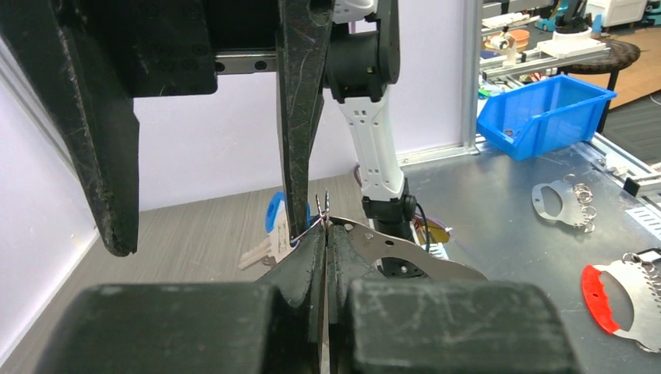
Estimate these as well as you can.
Pixel (204, 276) and pixel (577, 132): distance? Give it in centimeters. Return JSON.

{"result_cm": 90.0}

Which one's nearer, pixel (170, 93) or pixel (630, 139)? Return JSON.

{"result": "pixel (170, 93)"}

What's the range from the camera to pixel (577, 132)? Give it in centimeters. Return JSON.

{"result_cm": 77.9}

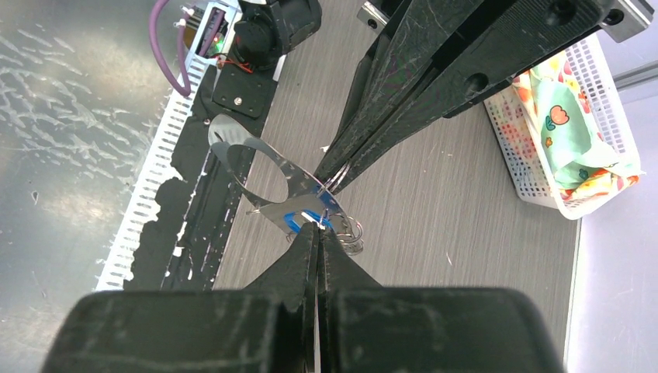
Pixel (122, 158) and pixel (424, 137): distance? Give it in centimeters. Return JSON.

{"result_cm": 46.8}

Which one's nearer, pixel (451, 105) or pixel (294, 82)? Return JSON.

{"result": "pixel (451, 105)"}

What's the range from the camera to pixel (424, 137)? Give it in centimeters. Return JSON.

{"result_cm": 59.6}

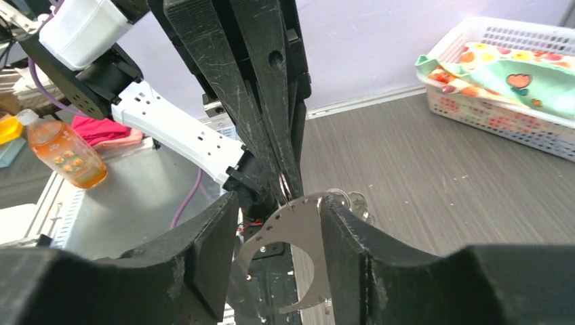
Pixel (405, 71) and pixel (108, 87): distance? Give it in centimeters. Return JSON.

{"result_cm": 65.4}

Which one's nearer, pixel (267, 200) or pixel (63, 219)? Return JSON.

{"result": "pixel (267, 200)"}

What's the range from the camera to pixel (405, 71)? Give it in centimeters. Return JSON.

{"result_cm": 73.5}

